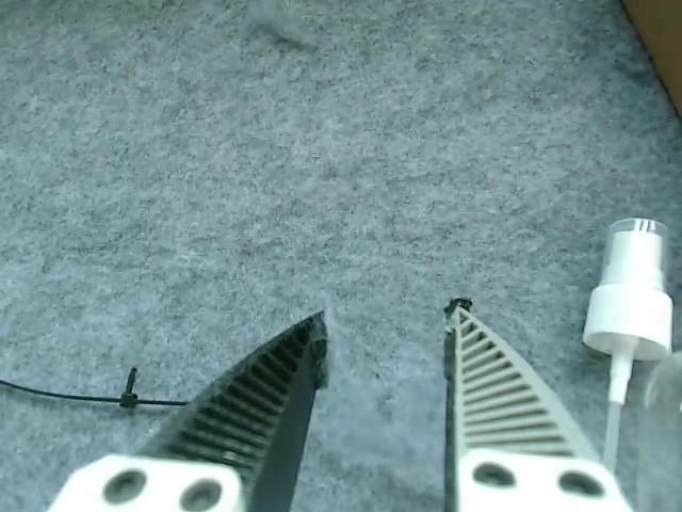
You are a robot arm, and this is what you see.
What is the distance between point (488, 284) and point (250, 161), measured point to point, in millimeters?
110 mm

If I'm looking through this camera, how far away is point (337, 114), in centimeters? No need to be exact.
21 cm

